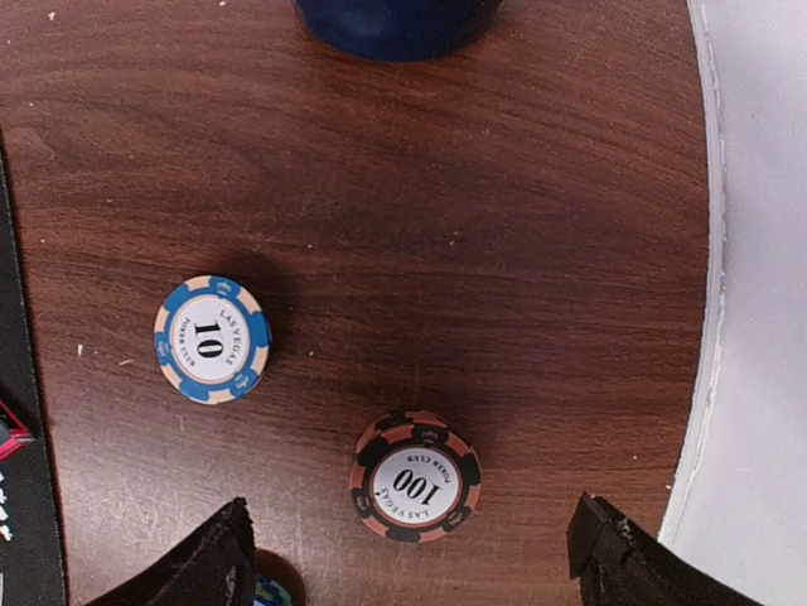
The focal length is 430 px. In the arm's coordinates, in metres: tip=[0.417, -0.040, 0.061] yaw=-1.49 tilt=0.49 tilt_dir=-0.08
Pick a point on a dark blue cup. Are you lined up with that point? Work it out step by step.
Dark blue cup: pixel (382, 30)
Going straight down, the gripper lands at: (408, 489)
Error right in the image ≈ -0.006 m
Error up in the image ≈ 0.143 m
Image right, in the arm's axes = (cos(yaw), sin(yaw)) = (cos(-1.49), sin(-1.49)) = (0.081, -0.997)
Image up, in the arm's axes = (-sin(yaw), cos(yaw)) = (0.997, 0.081)
Move = error right × image right + error up × image up = -0.006 × (0.081, -0.997) + 0.143 × (0.997, 0.081) = (0.142, 0.018) m
New position = tip + move = (0.417, -0.040) + (0.142, 0.018) = (0.559, -0.022) m
Distance to move = √(0.142² + 0.018²) = 0.143 m
Lined up (within 0.02 m)? 0.143 ≥ 0.02, so no
